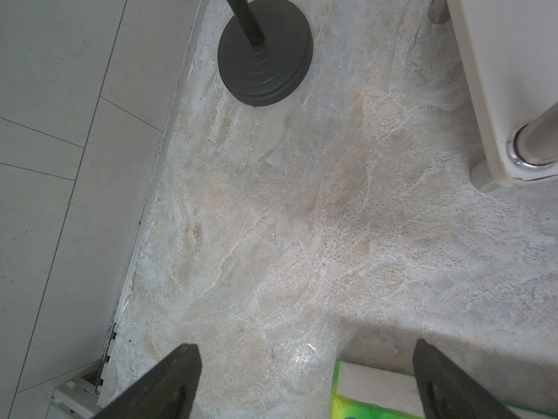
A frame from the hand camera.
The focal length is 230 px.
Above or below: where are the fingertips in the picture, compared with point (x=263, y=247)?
In the picture, the fingertips are below point (x=263, y=247).
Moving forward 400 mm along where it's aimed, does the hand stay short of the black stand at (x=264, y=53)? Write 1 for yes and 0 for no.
0
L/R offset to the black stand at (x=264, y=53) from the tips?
Maybe 0.047 m left.
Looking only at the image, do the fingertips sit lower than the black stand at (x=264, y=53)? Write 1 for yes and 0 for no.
1.
